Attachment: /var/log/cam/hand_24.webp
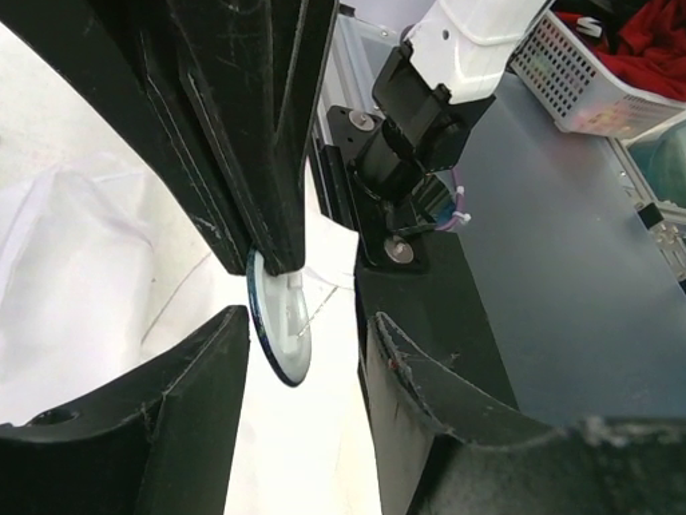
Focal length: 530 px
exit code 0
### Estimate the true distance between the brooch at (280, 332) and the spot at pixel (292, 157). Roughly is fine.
Roughly 5 cm.

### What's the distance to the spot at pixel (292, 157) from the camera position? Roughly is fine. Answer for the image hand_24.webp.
The spot at pixel (292, 157) sits about 13 cm away.

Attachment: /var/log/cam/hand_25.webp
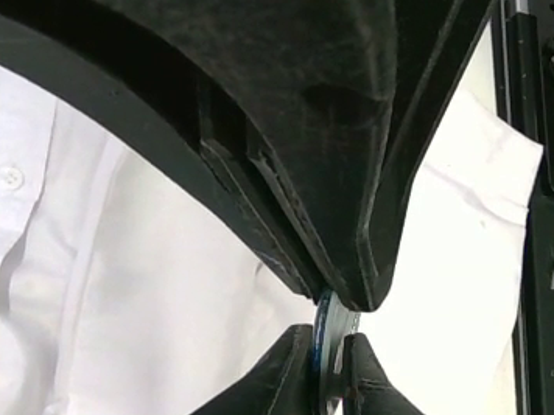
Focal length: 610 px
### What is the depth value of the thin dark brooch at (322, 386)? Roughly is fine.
10 cm.

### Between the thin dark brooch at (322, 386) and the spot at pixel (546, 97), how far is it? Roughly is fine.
I'd say 37 cm.

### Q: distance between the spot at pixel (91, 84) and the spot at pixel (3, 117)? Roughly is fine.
Somewhere around 27 cm.

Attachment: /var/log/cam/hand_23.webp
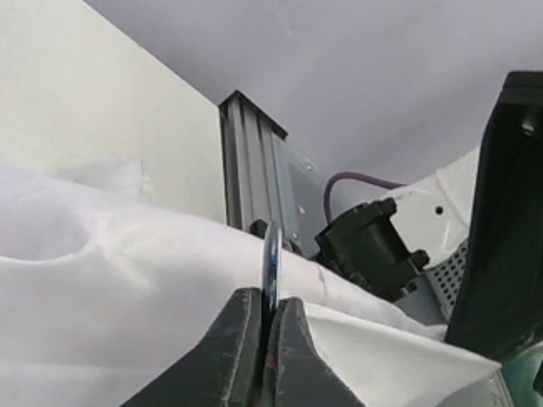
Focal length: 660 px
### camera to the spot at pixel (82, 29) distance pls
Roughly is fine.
That's 60 cm.

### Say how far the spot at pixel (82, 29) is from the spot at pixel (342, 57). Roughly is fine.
Somewhere around 30 cm.

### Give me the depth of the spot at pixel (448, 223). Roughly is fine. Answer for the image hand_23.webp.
It's roughly 48 cm from the lens.

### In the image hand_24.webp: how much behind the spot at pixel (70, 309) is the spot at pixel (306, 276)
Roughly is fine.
About 12 cm.

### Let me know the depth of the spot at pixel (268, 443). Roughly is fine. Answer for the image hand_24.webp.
Maybe 33 cm.

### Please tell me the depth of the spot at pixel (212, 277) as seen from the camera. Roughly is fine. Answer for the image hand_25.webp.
Depth: 30 cm.

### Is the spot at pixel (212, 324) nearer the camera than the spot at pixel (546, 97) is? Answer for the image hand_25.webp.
yes

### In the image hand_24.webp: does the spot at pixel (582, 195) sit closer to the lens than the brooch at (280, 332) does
no

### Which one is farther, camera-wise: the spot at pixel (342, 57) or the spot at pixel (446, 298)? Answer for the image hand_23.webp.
I'd go with the spot at pixel (446, 298).

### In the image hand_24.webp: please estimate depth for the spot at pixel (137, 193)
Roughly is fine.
It's 37 cm away.

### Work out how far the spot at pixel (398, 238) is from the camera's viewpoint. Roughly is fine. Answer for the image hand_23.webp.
49 cm or so.

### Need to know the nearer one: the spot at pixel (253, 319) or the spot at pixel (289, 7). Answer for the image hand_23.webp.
The spot at pixel (253, 319) is closest.

